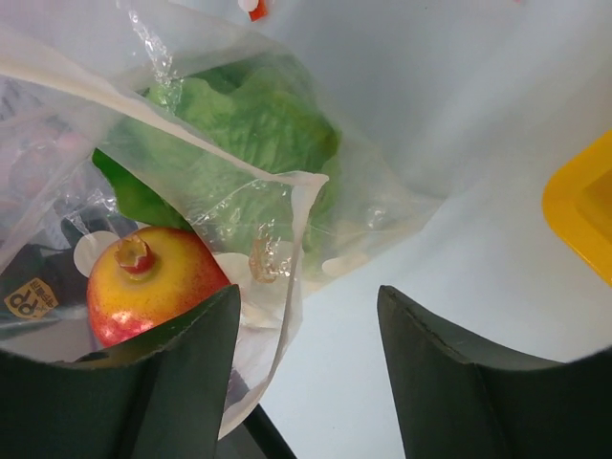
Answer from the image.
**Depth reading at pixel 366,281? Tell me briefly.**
Pixel 366,281 sits about 27.3 centimeters away.

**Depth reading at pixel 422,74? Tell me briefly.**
Pixel 422,74 sits about 23.5 centimeters away.

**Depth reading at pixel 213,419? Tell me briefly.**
Pixel 213,419 sits about 11.9 centimeters away.

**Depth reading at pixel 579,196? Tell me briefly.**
Pixel 579,196 sits about 15.9 centimeters away.

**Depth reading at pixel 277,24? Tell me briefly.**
Pixel 277,24 sits about 27.9 centimeters away.

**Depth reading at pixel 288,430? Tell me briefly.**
Pixel 288,430 sits about 34.9 centimeters away.

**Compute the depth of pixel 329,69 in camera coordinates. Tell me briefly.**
Somewhere near 26.7 centimeters.

